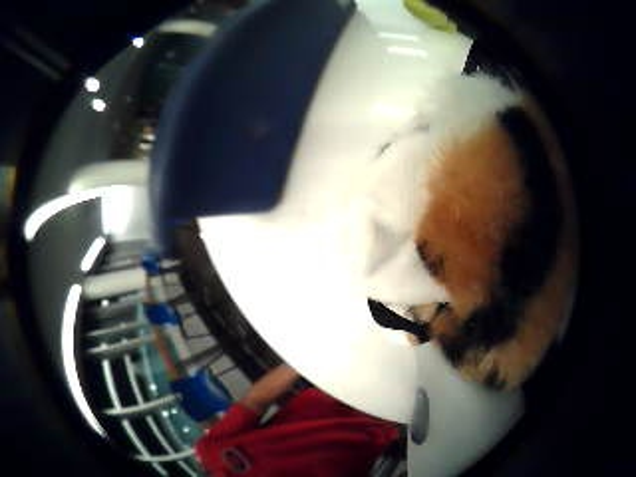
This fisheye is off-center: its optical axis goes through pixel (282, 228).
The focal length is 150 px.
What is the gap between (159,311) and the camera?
1.25 m
